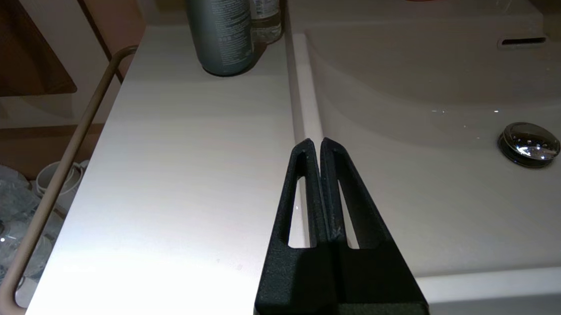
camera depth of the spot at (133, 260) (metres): 0.265
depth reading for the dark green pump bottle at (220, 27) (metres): 0.374
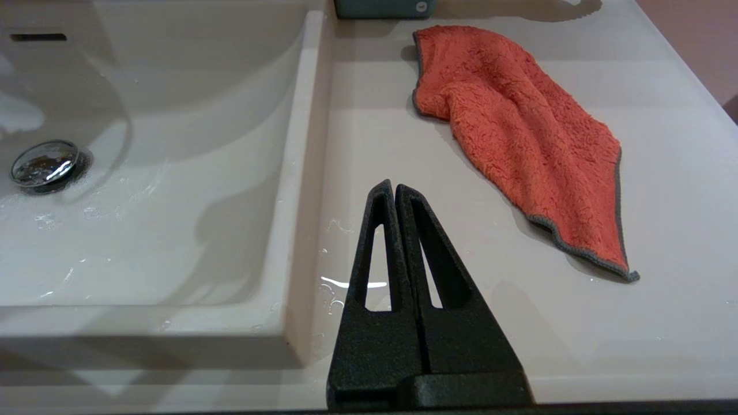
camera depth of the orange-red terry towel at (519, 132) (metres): 0.302
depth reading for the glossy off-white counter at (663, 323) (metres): 0.226
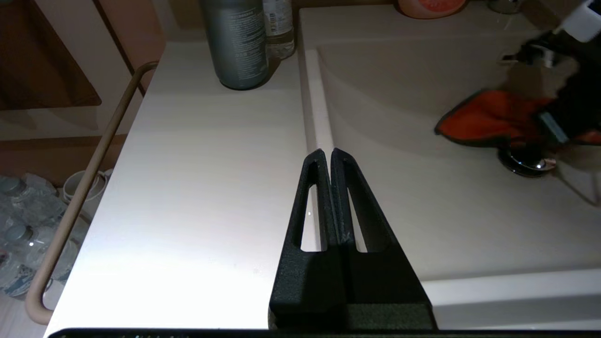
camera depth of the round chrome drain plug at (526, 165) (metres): 0.396
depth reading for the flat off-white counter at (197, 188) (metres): 0.316
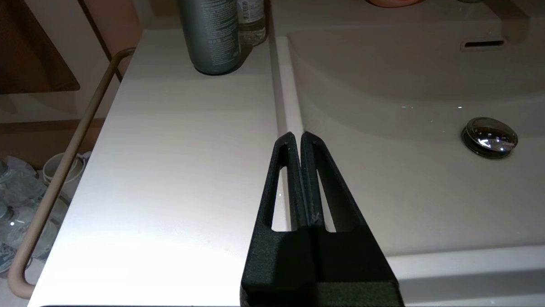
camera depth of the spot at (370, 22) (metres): 0.411
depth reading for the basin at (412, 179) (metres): 0.375
